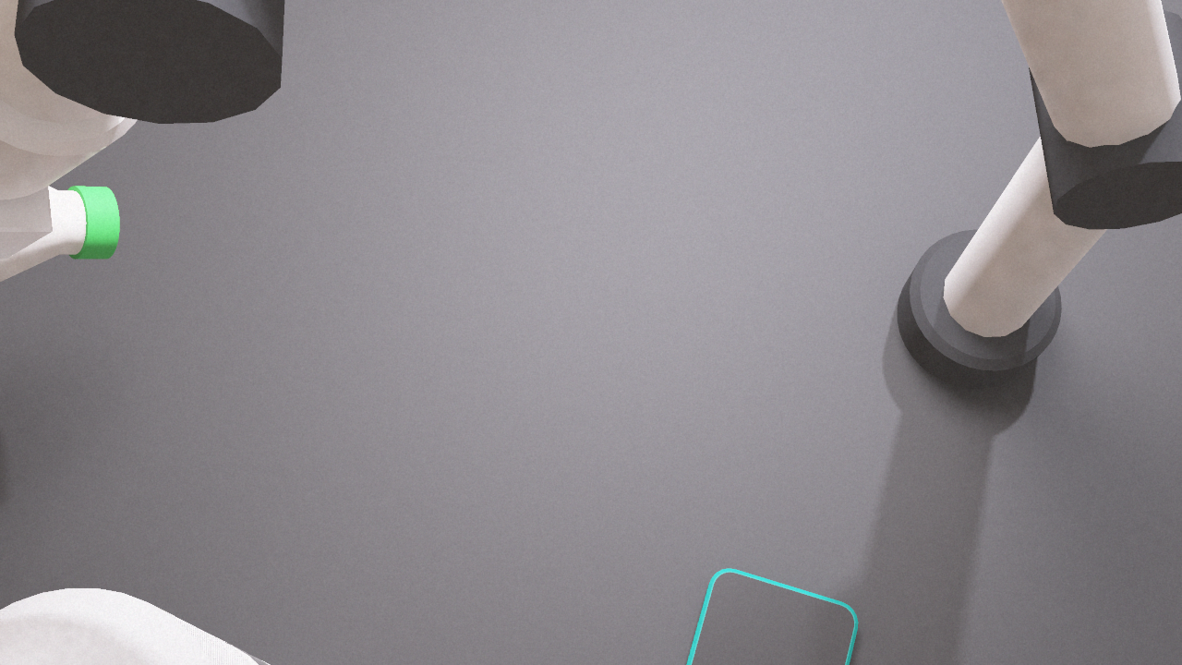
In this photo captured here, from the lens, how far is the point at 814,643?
0.596m

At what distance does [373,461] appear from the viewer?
0.631 metres

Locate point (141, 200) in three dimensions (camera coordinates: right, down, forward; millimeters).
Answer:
(-224, -66, 676)

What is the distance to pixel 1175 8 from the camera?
718mm

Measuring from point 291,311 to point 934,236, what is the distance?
31.8cm

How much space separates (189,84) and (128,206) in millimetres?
410

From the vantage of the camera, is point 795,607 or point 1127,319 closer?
point 795,607

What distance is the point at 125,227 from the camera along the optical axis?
2.202 feet

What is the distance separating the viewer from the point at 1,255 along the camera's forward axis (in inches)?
16.54

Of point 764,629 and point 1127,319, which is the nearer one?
point 764,629

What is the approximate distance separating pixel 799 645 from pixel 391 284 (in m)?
0.257

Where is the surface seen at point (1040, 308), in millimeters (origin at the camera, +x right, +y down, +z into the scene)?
(206, -11, 622)

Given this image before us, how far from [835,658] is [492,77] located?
33.5cm

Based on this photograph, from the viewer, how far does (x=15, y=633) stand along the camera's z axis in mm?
346

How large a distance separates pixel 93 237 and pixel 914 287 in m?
0.360

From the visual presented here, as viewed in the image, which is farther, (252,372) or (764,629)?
(252,372)

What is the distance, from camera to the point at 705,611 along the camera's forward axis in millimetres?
601

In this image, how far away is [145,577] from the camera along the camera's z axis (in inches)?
24.11

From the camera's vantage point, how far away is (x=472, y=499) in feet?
2.052

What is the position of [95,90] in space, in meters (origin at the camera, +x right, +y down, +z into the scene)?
(-0.107, -0.052, 0.292)

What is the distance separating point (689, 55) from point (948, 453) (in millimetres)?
243
